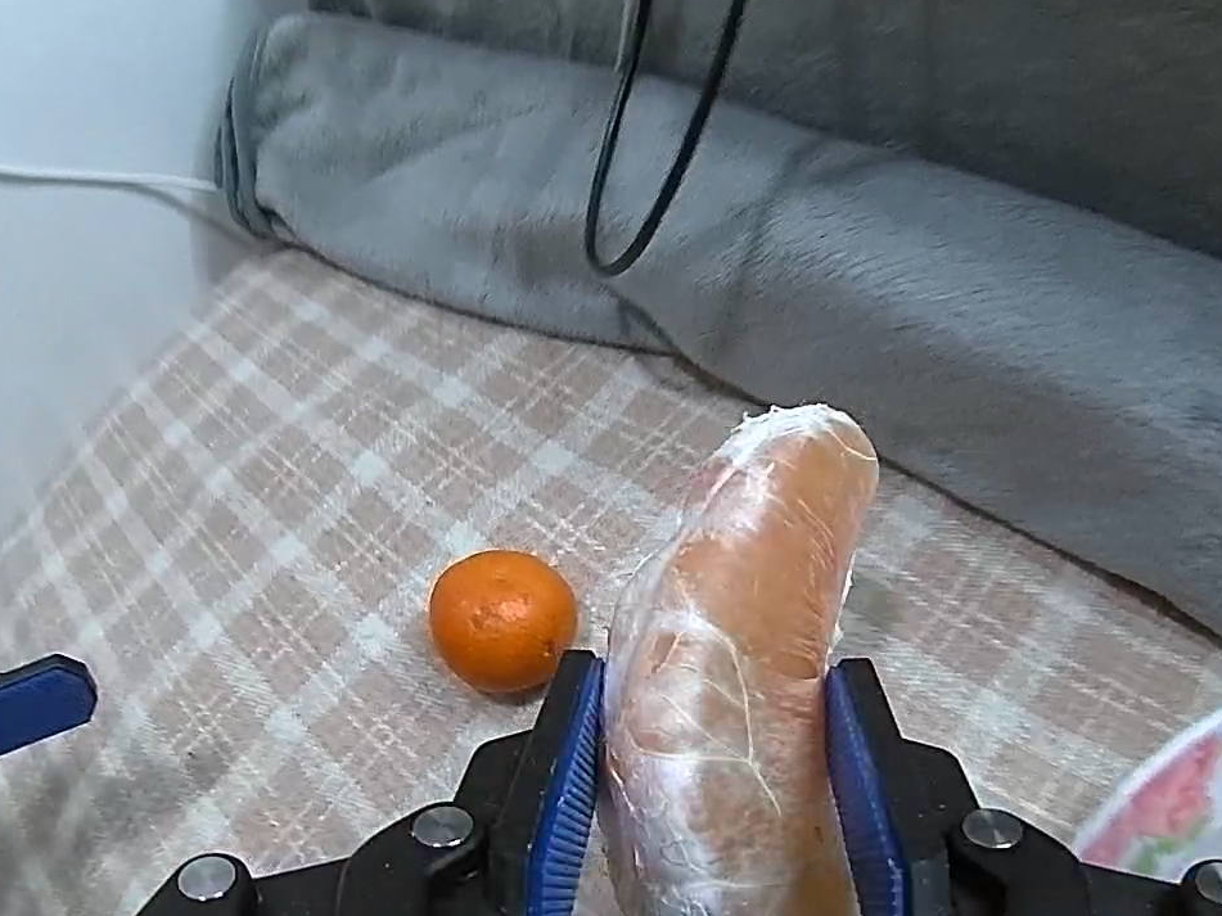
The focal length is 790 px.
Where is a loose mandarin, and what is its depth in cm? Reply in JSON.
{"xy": [500, 621], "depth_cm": 17.7}
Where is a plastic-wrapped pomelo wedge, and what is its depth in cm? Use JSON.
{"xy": [748, 708], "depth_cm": 10.3}
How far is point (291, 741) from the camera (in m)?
0.192
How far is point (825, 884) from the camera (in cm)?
9.7
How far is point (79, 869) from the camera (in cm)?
16.7
